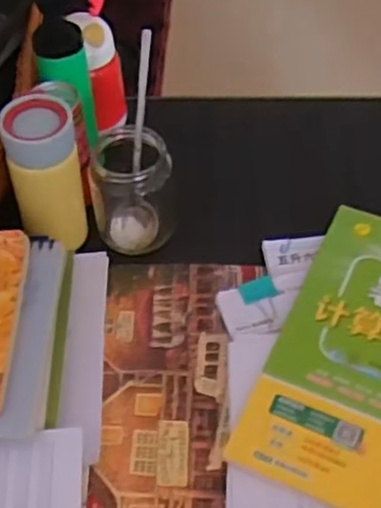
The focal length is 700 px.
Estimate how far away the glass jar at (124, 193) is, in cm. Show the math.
Opposite edges: (127, 124), (137, 255)
True span ≈ 12.8 cm
Apparent span = √((137 − 127)² + (255 − 124)²) = 131 px
Distance = focal length × true span / apparent span = 700 × 12.8 / 131 = 68.4 cm
